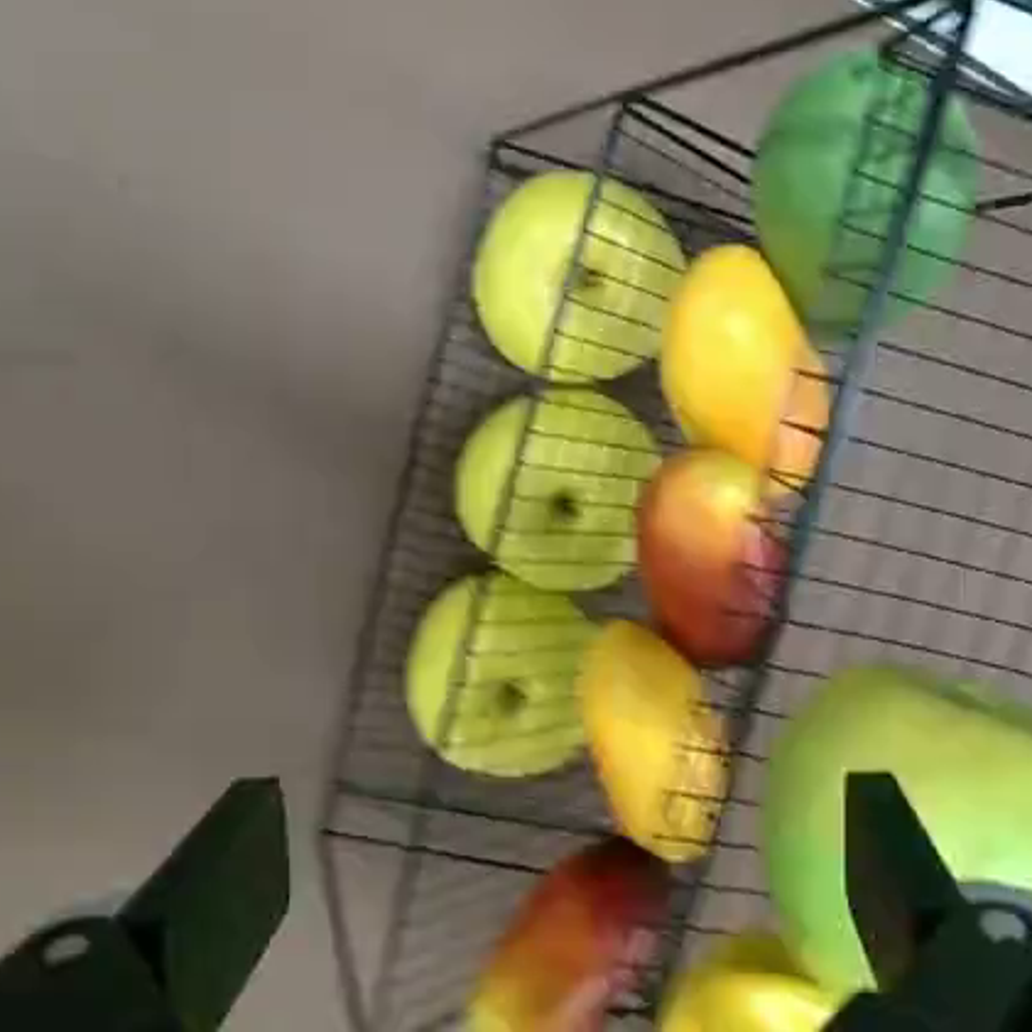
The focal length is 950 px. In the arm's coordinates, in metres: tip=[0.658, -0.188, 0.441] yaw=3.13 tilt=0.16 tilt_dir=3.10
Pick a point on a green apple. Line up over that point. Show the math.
Green apple: at (954, 797)
Where the gripper would land: (509, 487)
Gap right in the image ≈ 0.086 m
Gap up in the image ≈ -0.028 m
Image right, in the arm's axes = (cos(yaw), sin(yaw)) = (cos(3.13), sin(3.13)) = (-1.000, 0.012)
Image up, in the arm's axes = (-sin(yaw), cos(yaw)) = (-0.012, -1.000)
Move = gap right × image right + gap up × image up = 0.086 × (-1.000, 0.012) + (-0.028) × (-0.012, -1.000) = (-0.086, 0.029) m
New position = tip + move = (0.658, -0.188) + (-0.086, 0.029) = (0.572, -0.159) m
Distance to move = √((-0.086)² + 0.029²) = 0.091 m
Lined up to begin with (within 0.02 m)? 0.091 ≥ 0.02, so no
